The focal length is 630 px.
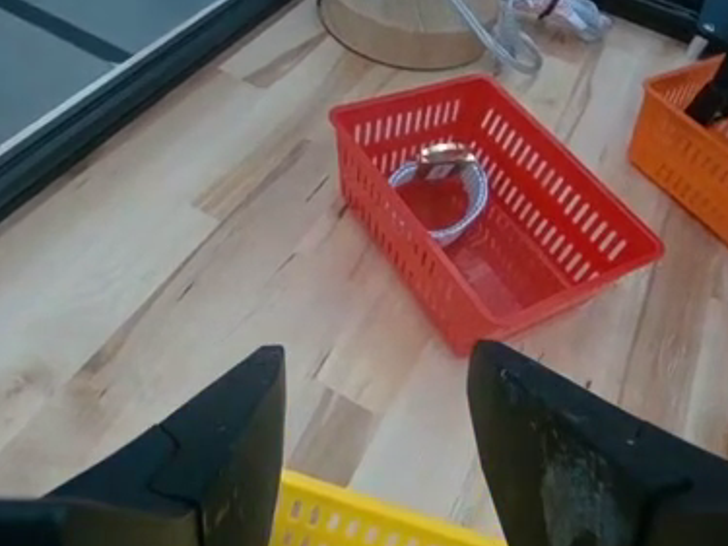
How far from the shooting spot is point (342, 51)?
479 mm

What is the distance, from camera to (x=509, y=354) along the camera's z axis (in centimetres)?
10.2

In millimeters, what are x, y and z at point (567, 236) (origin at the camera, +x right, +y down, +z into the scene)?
(114, -21, 359)

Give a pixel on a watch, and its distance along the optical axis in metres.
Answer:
(445,185), 0.388 metres

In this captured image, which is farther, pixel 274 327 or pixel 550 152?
pixel 550 152

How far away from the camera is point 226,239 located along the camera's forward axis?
346mm

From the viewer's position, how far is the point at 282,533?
236 mm

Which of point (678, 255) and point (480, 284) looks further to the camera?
point (678, 255)

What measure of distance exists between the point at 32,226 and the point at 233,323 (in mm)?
126

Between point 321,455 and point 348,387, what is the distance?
3.7cm

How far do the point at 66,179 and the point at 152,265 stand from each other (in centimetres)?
8.2

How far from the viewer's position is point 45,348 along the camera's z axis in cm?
28.7

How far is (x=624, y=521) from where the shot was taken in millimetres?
64

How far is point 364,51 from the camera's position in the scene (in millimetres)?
477

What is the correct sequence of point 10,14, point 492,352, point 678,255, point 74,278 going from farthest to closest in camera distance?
point 10,14
point 678,255
point 74,278
point 492,352

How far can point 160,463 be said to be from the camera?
0.06m

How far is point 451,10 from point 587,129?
135mm

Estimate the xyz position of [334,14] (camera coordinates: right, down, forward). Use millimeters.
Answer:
(-23, -200, 481)
